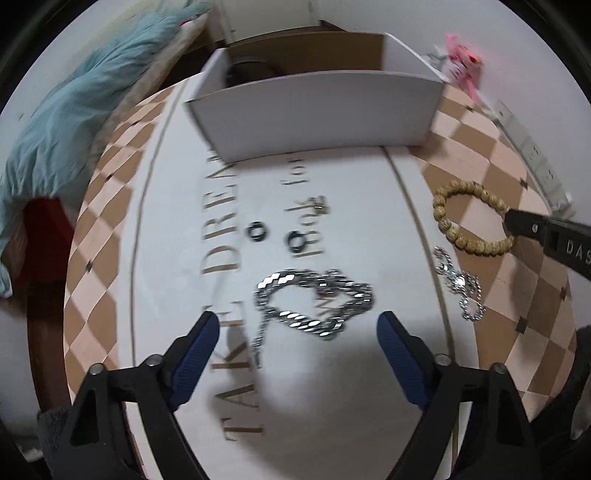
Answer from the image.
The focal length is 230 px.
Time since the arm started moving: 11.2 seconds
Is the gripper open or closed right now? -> Open
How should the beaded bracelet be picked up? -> Gently, by gripping the beaded band
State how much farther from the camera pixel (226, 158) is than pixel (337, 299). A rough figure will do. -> 0.04 m behind.
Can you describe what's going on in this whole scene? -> A black gripper with blue pads reaches over a table with a brown and beige checked pattern and a white central area with printed lettering. Silver chains, two small dark rings and a beaded bracelet are laid out in front of an open white box. Some blue fabric is visible off to the left.
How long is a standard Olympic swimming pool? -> A standard Olympic swimming pool is 50 metres long.
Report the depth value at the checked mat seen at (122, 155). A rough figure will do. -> Around 0.22 m.
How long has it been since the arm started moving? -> It has been 11.2 seconds since the arm started moving.
